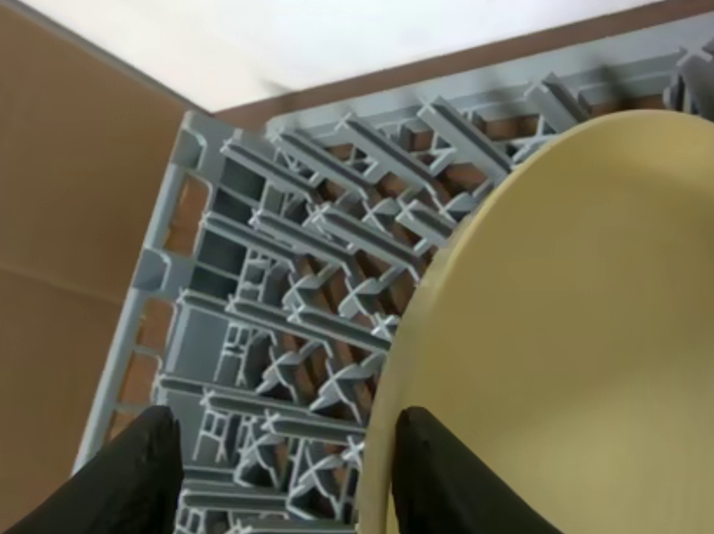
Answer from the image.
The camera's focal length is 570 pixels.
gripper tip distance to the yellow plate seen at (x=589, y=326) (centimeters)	8.7
